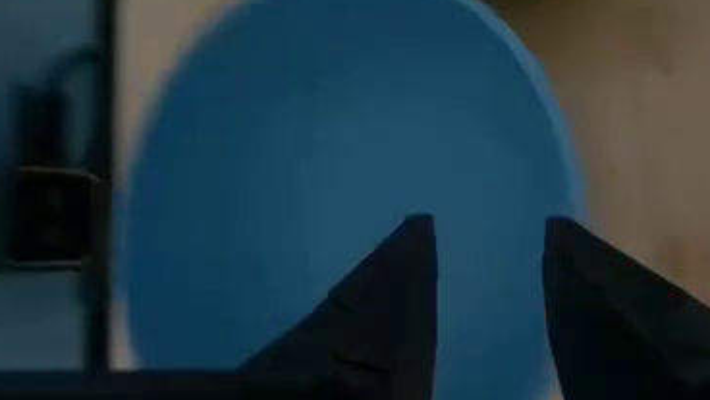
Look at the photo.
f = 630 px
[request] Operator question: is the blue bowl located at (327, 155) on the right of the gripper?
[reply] No
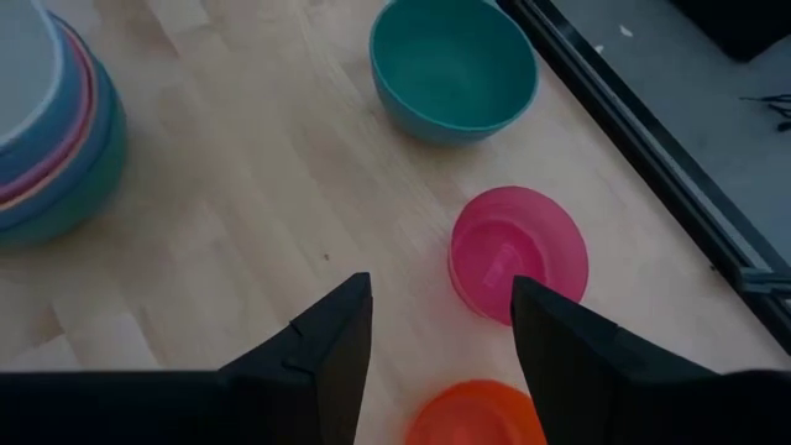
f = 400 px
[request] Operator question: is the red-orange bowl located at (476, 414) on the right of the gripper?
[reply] Yes
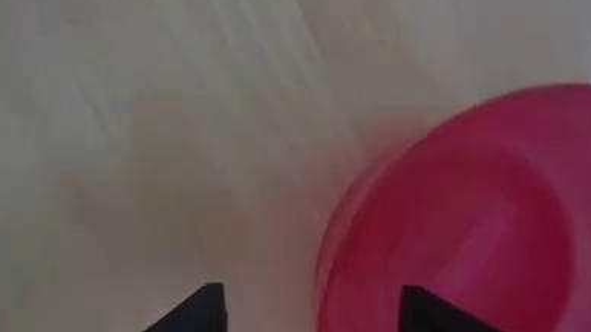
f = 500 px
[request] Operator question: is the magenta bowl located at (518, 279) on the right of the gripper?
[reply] Yes
